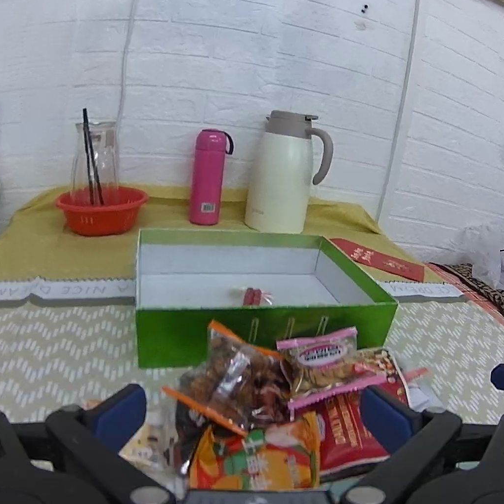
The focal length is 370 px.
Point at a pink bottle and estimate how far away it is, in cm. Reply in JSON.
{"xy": [211, 142], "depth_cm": 68.2}
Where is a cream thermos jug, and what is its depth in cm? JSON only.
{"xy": [279, 190], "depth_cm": 72.7}
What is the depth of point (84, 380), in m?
0.31
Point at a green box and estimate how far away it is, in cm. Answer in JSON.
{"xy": [194, 277], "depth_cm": 52.3}
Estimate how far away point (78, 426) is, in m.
0.08
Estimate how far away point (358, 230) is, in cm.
88.9
